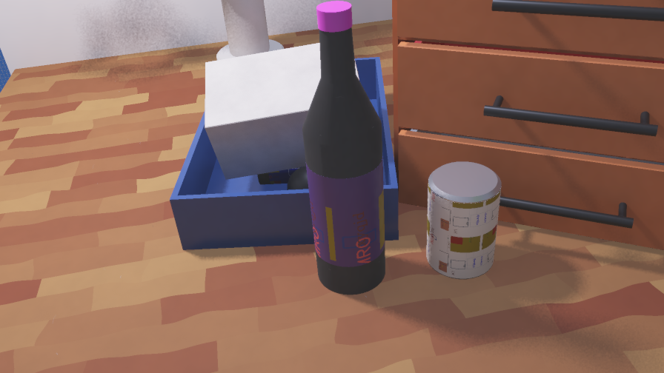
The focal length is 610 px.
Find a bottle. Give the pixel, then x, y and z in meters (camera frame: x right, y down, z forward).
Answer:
[344,164], at (0.011, -0.020, 0.567)

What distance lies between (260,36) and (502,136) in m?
0.601

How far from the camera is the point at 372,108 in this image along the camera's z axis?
571mm

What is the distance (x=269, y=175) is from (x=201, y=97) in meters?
0.352

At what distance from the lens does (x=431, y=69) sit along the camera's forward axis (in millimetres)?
662

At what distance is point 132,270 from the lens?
718 millimetres

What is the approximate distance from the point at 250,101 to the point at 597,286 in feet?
1.427

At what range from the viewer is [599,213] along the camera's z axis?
2.117 feet

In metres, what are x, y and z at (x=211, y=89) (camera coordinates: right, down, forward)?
(-0.146, -0.118, 0.744)

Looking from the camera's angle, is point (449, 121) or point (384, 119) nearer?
point (449, 121)

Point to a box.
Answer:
(261, 109)

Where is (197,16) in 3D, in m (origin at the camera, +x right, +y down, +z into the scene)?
(-0.281, -0.355, 1.283)

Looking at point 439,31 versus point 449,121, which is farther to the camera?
point 449,121

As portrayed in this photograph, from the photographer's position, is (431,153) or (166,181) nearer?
(431,153)

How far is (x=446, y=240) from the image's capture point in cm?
64.1

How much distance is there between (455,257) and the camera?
648 mm

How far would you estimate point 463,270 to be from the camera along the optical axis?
0.655m

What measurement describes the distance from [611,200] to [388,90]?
19.18 inches

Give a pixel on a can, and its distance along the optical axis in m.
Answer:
[462, 219], 0.617 m

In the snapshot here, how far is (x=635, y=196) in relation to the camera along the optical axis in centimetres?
65.1
